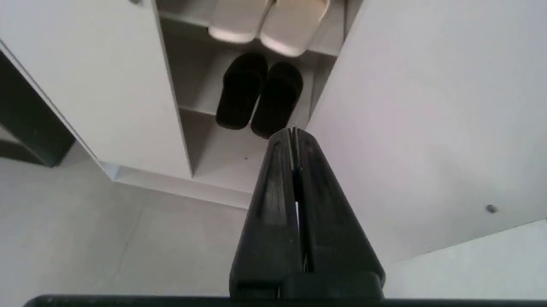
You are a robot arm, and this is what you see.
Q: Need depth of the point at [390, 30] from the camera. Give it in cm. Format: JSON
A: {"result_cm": 29.7}
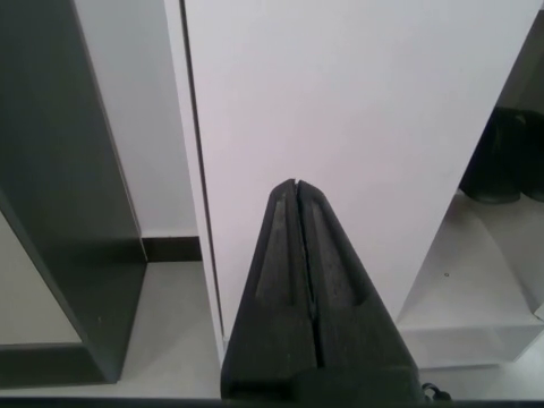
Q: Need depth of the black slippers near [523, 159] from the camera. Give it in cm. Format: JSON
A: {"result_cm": 53.3}
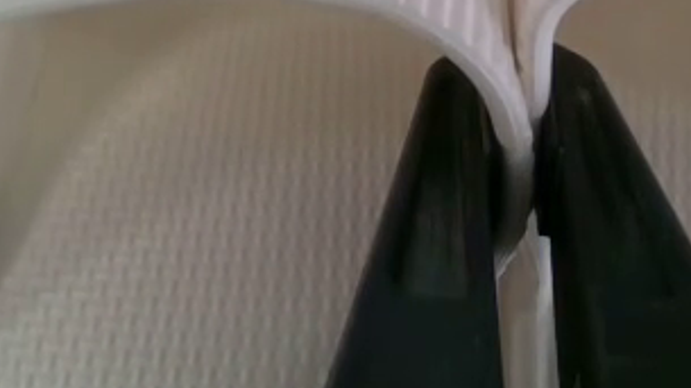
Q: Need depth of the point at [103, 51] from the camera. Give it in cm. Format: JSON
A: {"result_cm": 17.2}
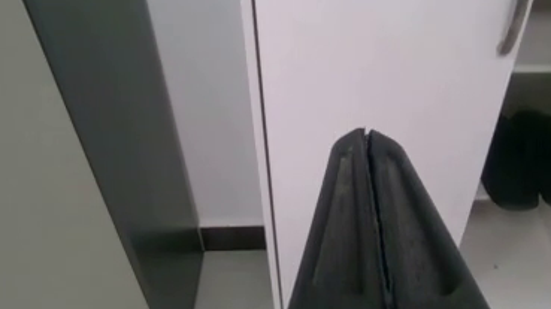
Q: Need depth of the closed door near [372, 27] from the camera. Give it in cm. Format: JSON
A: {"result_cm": 47.2}
